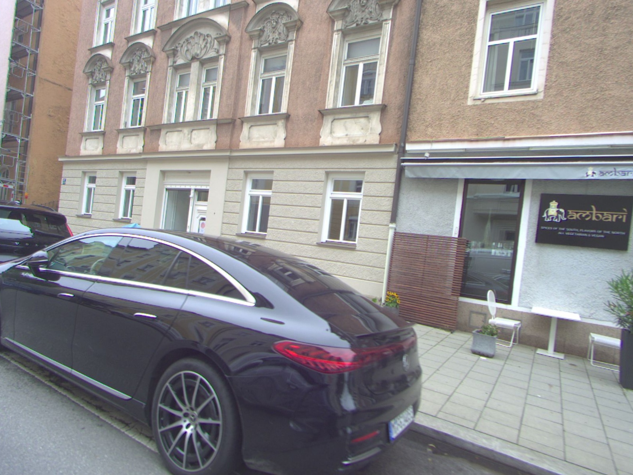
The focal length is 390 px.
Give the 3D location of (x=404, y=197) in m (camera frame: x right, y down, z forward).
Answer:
(1.99, -0.86, 9.02)

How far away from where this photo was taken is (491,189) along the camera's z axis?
10.7 meters

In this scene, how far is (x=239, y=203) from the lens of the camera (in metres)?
11.5

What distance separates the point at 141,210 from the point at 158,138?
2535 mm

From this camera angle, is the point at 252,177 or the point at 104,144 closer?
the point at 252,177

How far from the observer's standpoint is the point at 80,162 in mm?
16033

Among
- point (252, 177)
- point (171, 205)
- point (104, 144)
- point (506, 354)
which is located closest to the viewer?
point (506, 354)

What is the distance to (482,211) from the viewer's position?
1345 cm

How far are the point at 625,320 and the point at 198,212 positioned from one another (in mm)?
11009

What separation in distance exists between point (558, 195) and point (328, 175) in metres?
5.03

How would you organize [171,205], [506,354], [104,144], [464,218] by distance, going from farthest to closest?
[104,144], [171,205], [464,218], [506,354]

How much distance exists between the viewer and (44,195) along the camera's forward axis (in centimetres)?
1894

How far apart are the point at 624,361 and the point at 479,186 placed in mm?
5577

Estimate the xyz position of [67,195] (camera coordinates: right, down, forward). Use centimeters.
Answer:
(-1079, -176, 1635)

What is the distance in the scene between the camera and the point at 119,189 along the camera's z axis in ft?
48.0

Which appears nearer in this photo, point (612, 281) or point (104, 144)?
point (612, 281)

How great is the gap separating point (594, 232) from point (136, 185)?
13439mm

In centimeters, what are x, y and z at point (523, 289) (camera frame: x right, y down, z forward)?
(398, 96, 777)

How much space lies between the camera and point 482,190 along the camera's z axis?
10869mm

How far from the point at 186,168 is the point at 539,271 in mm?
10225

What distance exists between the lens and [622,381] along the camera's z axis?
19.3 ft

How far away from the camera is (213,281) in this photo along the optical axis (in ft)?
9.53

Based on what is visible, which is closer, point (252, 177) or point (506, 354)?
point (506, 354)
